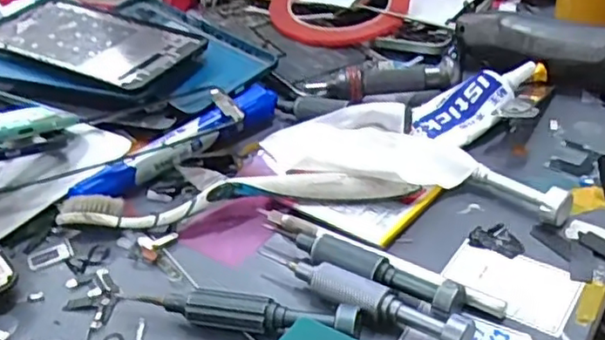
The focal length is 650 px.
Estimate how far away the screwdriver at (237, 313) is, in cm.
27.5
